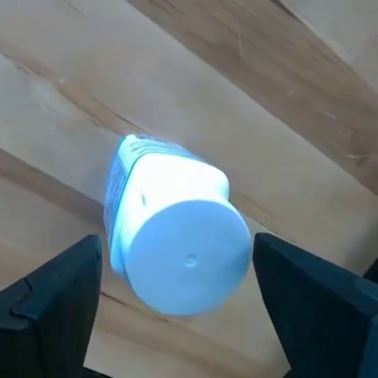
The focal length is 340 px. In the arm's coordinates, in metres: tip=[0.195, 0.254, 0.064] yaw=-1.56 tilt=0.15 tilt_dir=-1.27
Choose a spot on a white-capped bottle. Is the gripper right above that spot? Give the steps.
White-capped bottle: at (170, 236)
Spot straight below the gripper: (184, 247)
Gap right in the image ≈ -0.008 m
Gap up in the image ≈ 0.012 m
Image right, in the arm's axes = (cos(yaw), sin(yaw)) = (cos(-1.56), sin(-1.56)) = (0.011, -1.000)
Image up, in the arm's axes = (-sin(yaw), cos(yaw)) = (1.000, 0.011)
Move = gap right × image right + gap up × image up = -0.008 × (0.011, -1.000) + 0.012 × (1.000, 0.011) = (0.012, 0.008) m
Target = tip + move = (0.195, 0.254) + (0.012, 0.008) = (0.207, 0.262) m
Length of the move = √(0.012² + 0.008²) = 0.014 m
Lined up (within 0.02 m)? 0.014 < 0.02, so yes
